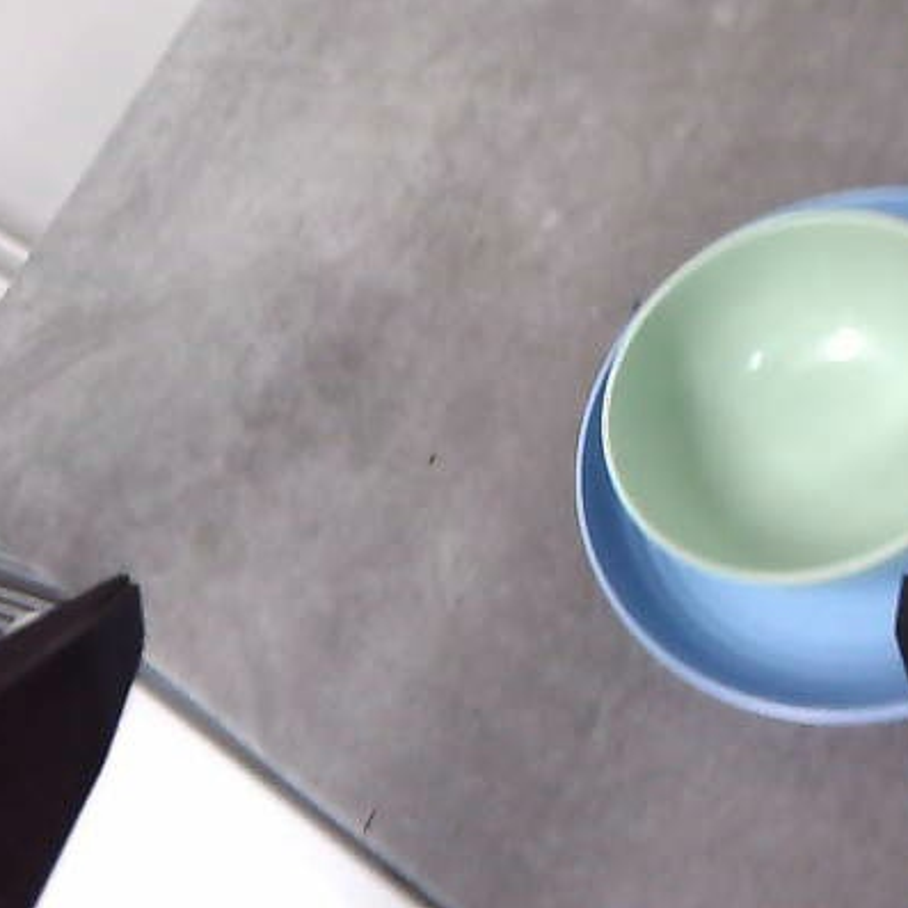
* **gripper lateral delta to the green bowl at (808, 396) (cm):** right: 11
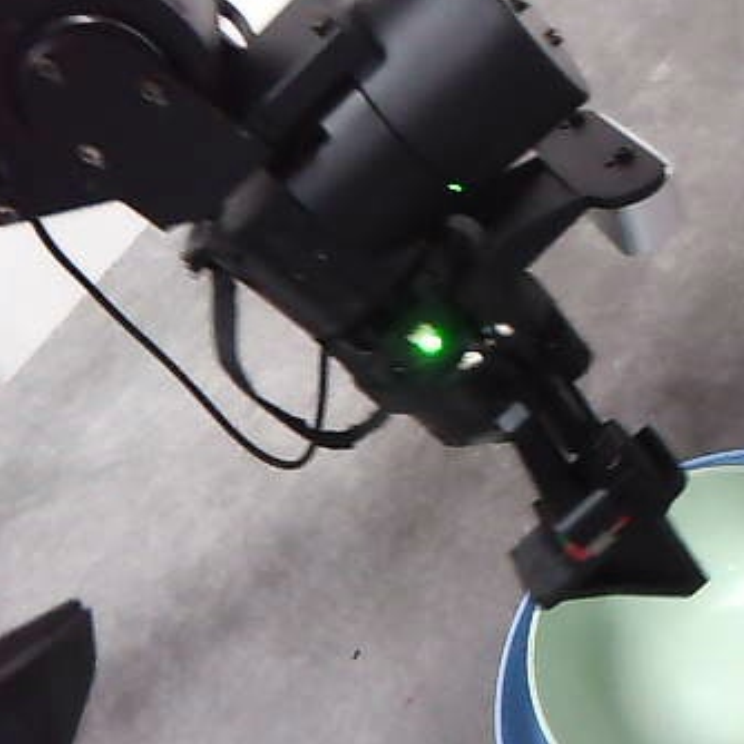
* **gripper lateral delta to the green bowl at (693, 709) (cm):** right: 9
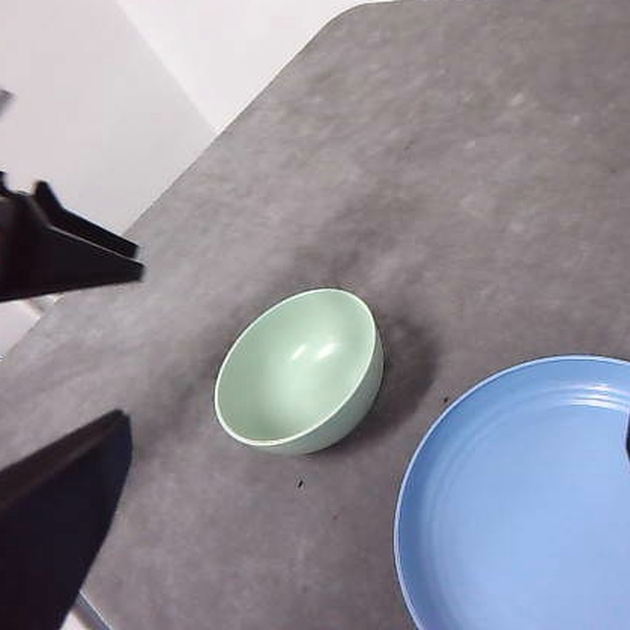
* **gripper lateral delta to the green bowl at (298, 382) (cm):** left: 7
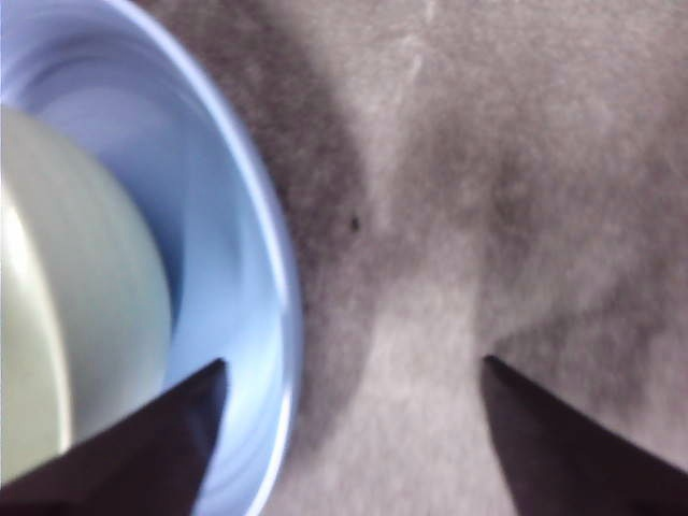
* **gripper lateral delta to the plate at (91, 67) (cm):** left: 9
